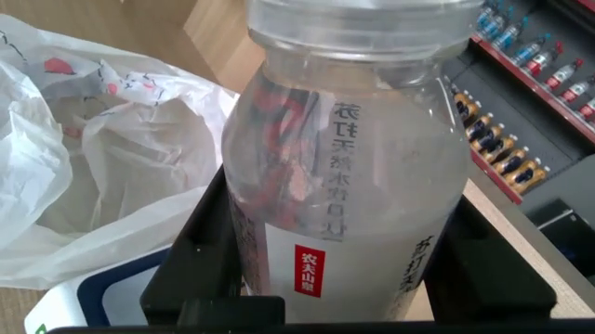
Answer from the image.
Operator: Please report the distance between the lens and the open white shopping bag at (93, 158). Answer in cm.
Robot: about 32.7 cm
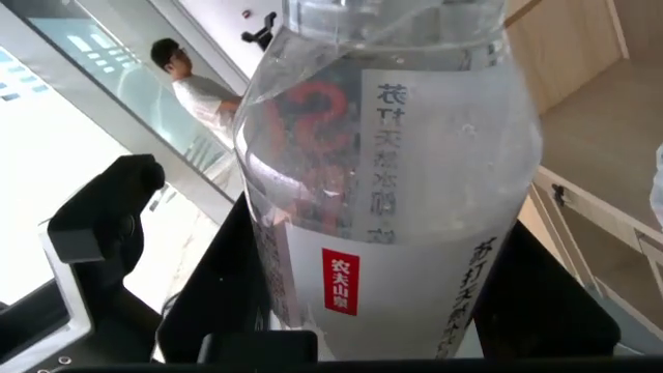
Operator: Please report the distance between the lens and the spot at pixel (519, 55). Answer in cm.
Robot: about 74.5 cm
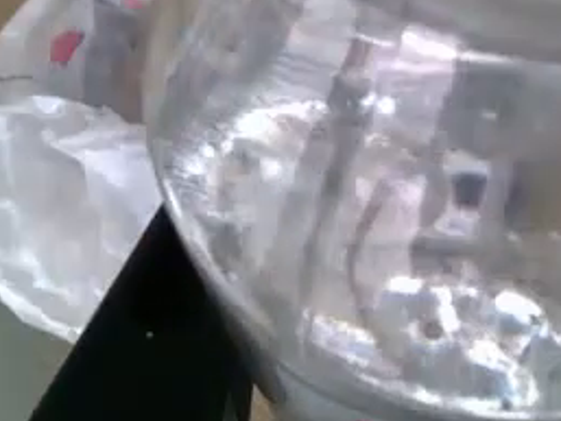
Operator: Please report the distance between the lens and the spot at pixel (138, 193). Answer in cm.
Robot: about 36.5 cm
